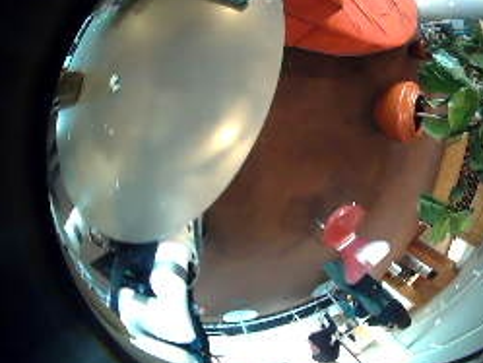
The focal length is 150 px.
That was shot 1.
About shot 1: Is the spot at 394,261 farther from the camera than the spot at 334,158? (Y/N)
Y
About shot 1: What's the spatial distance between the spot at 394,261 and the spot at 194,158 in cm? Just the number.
698.8
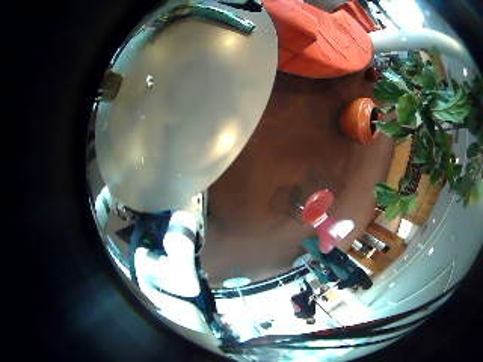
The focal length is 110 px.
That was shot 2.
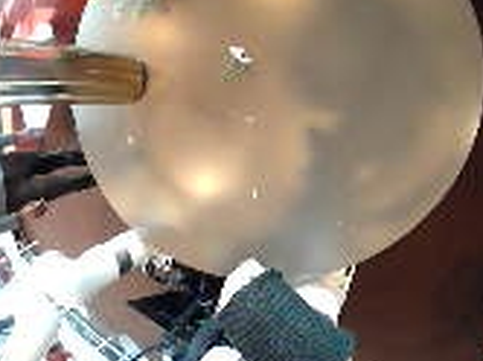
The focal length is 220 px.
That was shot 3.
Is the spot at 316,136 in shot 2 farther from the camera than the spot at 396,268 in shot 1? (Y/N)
N
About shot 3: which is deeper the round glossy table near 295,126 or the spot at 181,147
spot at 181,147
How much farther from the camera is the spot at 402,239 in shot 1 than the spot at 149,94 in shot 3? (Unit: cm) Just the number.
214.2
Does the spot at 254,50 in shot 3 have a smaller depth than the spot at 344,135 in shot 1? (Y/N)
Y
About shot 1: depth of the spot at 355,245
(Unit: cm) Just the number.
94.7
